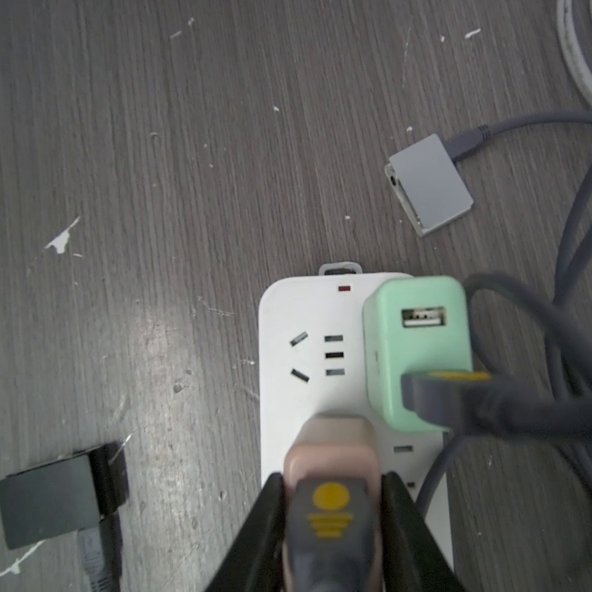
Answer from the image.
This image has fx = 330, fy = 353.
Query: Determine the displacement, expressed in the gripper frame, that brings the fingertips to the green charger cube. In inches, please.
Result: Move 0.8 in to the right, 1.7 in up and 0.8 in forward.
Query: I need to line up with the power strip located at [311, 362]. How far sideways, in inches?
Result: For the power strip located at [311, 362]: 0.4 in to the left.
Query: gripper cam: up or down to line up with the power strip located at [311, 362]?
Result: Up, as the camera sees it.
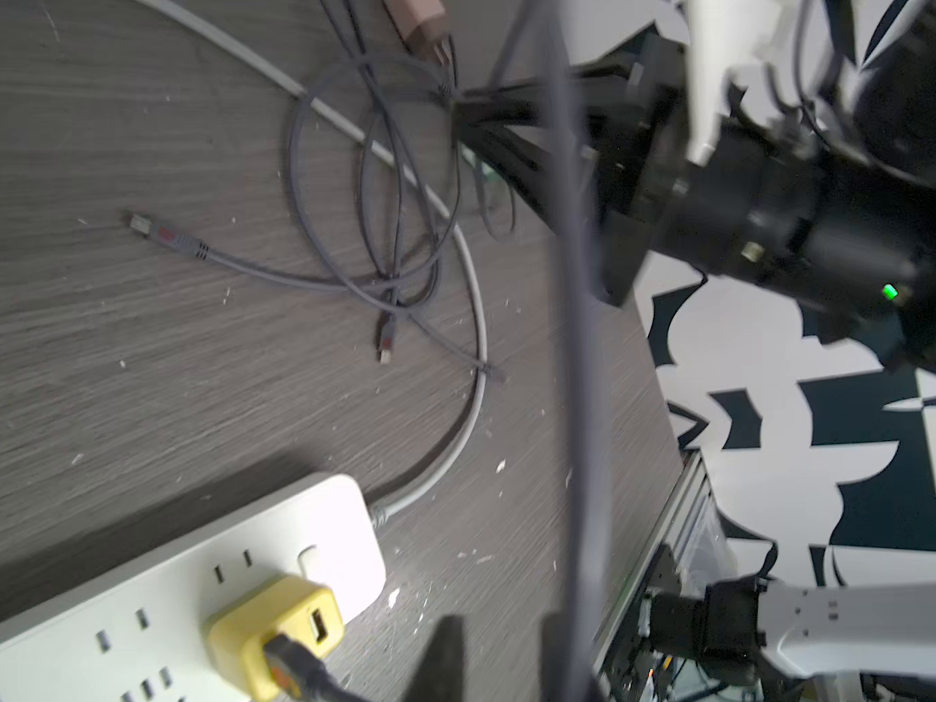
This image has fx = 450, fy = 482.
Query: I need to line up with the yellow charger cube. How far sideways, in inches?
Result: For the yellow charger cube: 3.2 in to the left.
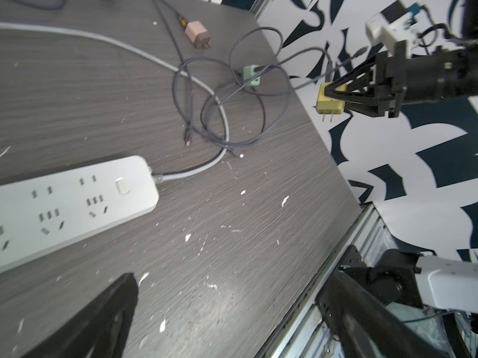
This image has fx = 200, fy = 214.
Query: I need to line up with the yellow charger cube. How far sideways, in inches?
Result: For the yellow charger cube: 6.7 in to the right.
